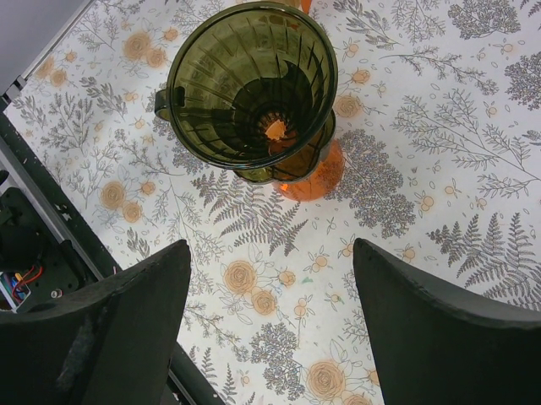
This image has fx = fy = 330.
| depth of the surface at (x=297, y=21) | 19.6 cm. |
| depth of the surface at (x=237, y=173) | 26.4 cm. |
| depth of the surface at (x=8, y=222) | 48.5 cm. |
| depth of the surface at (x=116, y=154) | 46.3 cm. |
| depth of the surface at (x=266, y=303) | 38.4 cm. |
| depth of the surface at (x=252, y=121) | 26.2 cm. |
